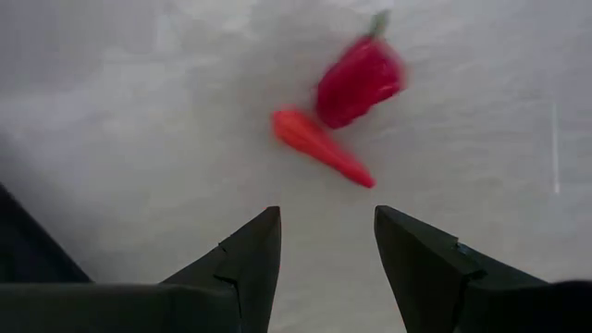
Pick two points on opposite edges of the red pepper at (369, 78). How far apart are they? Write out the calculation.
Actual size ≈ 2.7 cm
Opposite edges: (342, 55), (390, 96)
Apparent size = √((390 - 342)² + (96 - 55)²) = 63 px
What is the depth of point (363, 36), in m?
0.127
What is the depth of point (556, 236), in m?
0.181
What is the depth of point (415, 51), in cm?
13.0
